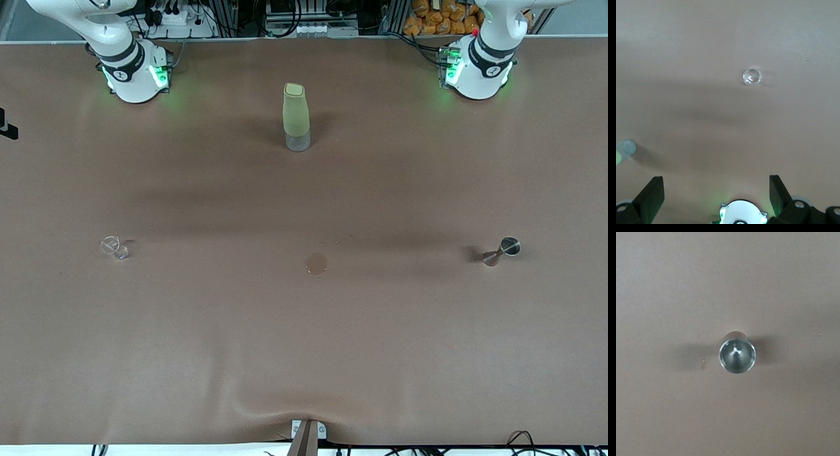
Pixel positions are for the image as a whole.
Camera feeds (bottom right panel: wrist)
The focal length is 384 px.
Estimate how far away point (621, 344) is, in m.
0.636
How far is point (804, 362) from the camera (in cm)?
61.3
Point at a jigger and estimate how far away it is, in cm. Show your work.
Pixel: (736, 354)
Edge pixels: (723, 341), (751, 368)
Span in the image = sqrt((751 - 723)^2 + (368 - 341)^2) = 39 px
Real span: about 5.1 cm
Distance = focal length * real span / span in the image = 384 * 5.1 / 39 = 50.2 cm
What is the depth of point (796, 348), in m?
0.612
